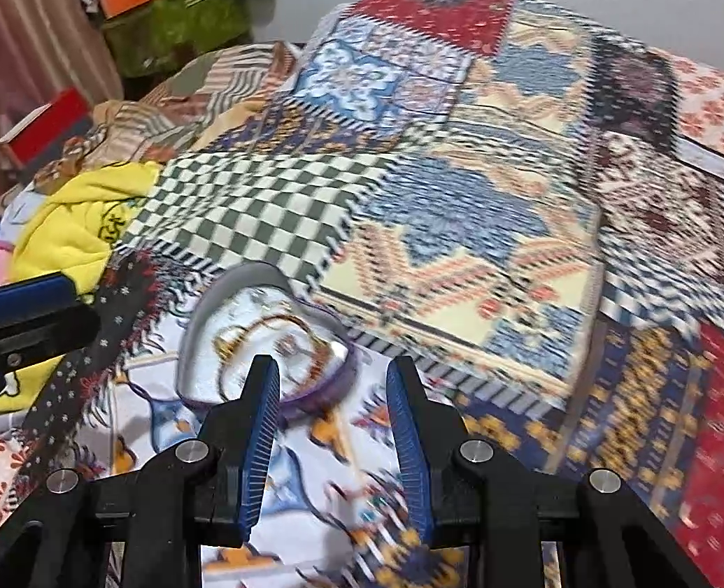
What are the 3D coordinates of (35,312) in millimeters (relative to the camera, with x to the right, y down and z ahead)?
(-121, 9, 128)

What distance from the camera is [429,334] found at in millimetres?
239

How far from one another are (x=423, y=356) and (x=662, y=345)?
0.472 ft

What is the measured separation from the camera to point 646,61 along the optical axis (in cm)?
48.3

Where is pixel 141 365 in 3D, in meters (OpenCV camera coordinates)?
(-0.141, 0.048, 0.252)

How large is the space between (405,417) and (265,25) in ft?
6.06

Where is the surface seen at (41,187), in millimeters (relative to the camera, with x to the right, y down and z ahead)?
(-656, -211, 690)

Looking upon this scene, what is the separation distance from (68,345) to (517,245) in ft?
0.82

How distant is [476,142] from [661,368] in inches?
11.34

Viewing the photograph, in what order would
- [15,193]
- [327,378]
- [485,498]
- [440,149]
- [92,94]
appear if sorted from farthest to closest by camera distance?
[92,94] > [15,193] > [440,149] > [327,378] > [485,498]

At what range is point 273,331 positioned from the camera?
242 mm

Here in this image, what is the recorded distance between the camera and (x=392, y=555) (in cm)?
18.4

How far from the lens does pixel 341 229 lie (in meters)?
0.29

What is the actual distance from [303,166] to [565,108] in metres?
0.36

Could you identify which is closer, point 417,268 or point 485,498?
point 485,498

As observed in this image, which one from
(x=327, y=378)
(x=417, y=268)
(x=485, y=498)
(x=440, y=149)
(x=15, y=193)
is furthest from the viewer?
(x=15, y=193)

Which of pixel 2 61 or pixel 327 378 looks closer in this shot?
pixel 327 378

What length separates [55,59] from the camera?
47.46 inches

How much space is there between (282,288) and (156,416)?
4.40 inches

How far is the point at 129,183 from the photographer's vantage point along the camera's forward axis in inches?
18.75

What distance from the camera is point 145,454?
8.47 inches

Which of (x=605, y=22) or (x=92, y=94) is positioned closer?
(x=605, y=22)

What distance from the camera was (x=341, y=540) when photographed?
0.19 m
